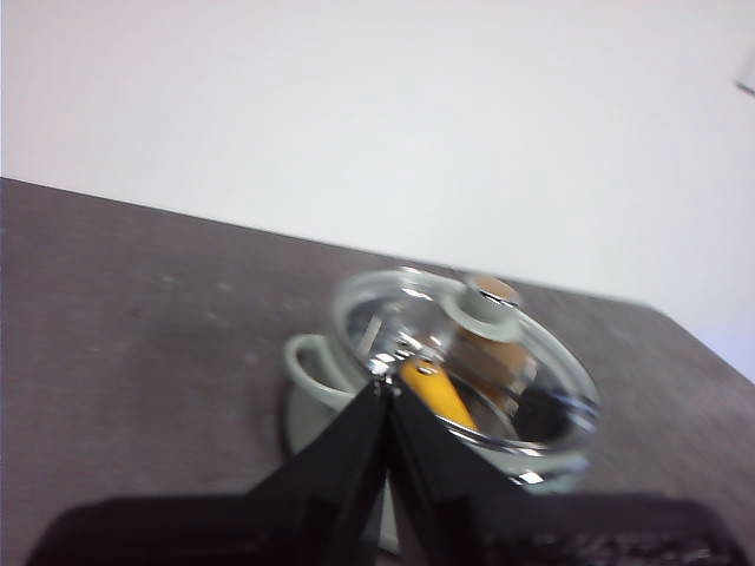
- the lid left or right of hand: Right
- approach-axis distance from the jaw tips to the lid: 12 inches
